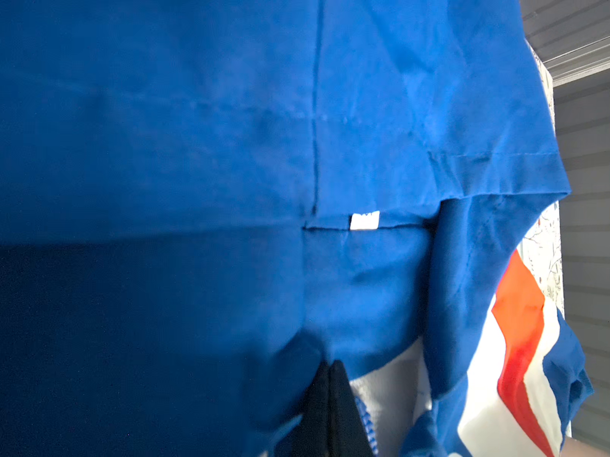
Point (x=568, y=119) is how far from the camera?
I'd estimate 0.442 m.
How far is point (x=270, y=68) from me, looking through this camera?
Looks like 0.061 m.
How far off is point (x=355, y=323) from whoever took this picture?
Close to 0.102 m.
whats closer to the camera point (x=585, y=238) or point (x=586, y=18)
Point (x=586, y=18) is closer to the camera.
